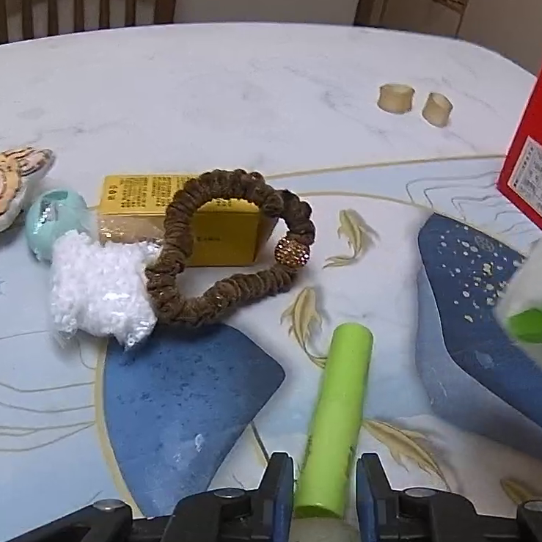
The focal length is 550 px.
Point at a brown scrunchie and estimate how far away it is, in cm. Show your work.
Pixel: (234, 292)
Opposite edges: (209, 323), (256, 173)
Apparent size = √((256 - 209)² + (323 - 173)²) = 157 px
Real size ≈ 6.3 cm
Depth = focal length · real size / apparent size = 550 · 6.3 / 157 = 22.1 cm
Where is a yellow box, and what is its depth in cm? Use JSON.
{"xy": [229, 232], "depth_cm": 23.5}
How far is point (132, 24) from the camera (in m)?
0.951
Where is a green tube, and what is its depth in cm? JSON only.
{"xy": [323, 483], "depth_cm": 16.8}
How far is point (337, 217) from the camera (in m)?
0.293
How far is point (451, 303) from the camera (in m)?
0.264
